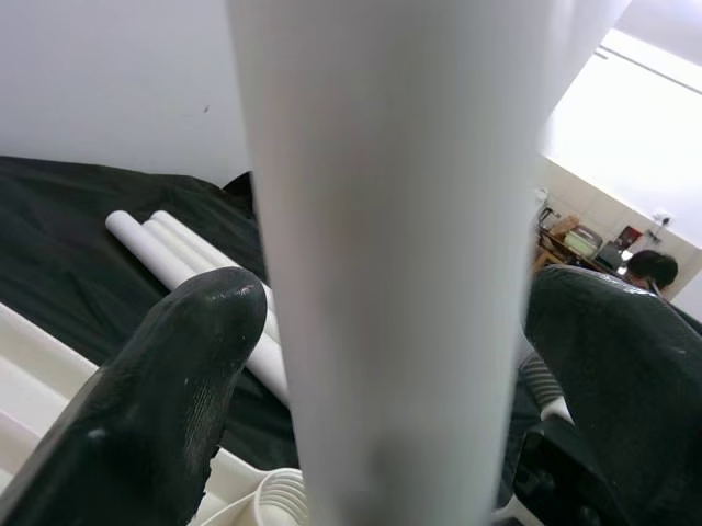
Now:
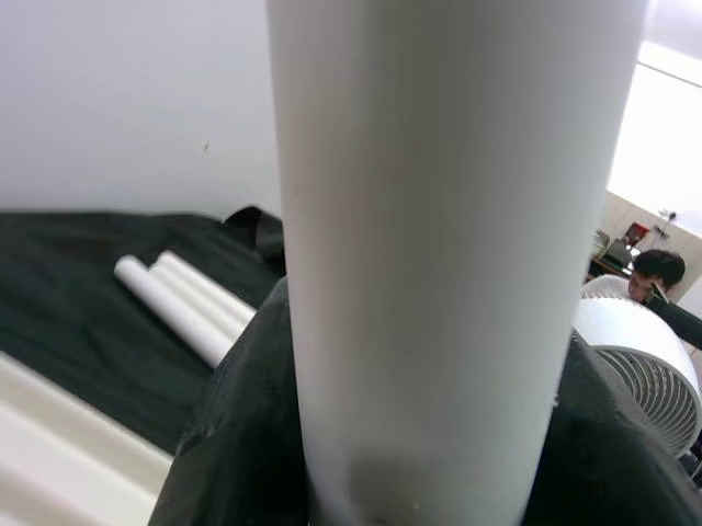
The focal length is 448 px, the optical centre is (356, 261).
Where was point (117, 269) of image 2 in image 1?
[109, 222]
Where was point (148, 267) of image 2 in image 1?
[142, 224]
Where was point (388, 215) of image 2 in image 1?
out of view
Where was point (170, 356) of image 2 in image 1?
hidden
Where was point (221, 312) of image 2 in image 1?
hidden
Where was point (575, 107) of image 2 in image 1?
out of view
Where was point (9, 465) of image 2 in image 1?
out of view
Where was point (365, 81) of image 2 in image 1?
out of view
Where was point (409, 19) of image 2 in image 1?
out of view
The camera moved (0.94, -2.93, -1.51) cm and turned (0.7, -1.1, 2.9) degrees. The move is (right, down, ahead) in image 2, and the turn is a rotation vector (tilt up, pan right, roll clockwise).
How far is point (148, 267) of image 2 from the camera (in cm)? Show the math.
Match in image 1: (142, 224)
Lens distortion: small
Corrected for the turn = (142, 224) rotated by (-0.7, 1.1, -2.9) degrees = (151, 240)
Disparity in y = 240 - 267 = -27 px
Pixels from centre = 240 - 261 = -21 px
Depth = (focal length × move down - pixels from centre × move ahead) / disparity = (448 × (-2.93) - (-21) × (-1.51)) / (-27) = (-1312.64 - 31.71) / (-27) = -1344.35 / (-27) = 49.8 cm
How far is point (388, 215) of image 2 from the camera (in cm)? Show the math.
Match in image 1: out of view, so can't triangulate
Depth by eye ≈ 5.7 cm
